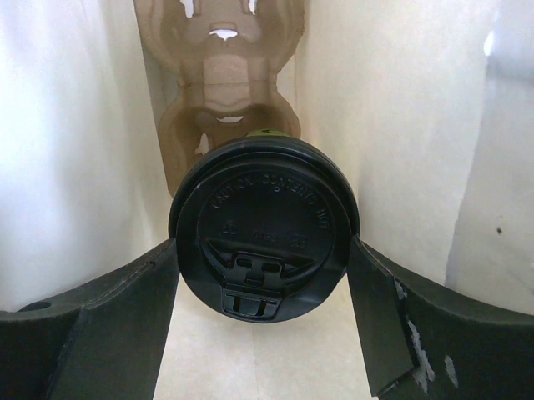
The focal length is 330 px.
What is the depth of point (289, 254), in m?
0.147
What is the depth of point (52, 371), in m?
0.061
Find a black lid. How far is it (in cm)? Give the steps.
Location: (264, 221)
Edge pixels: (230, 315), (293, 138)
Apparent span = sqrt((293 - 230)**2 + (315 - 138)**2) = 188 px
True span ~ 8.8 cm
Distance = focal length * true span / apparent span = 330 * 8.8 / 188 = 15.4 cm
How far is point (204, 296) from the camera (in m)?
0.153
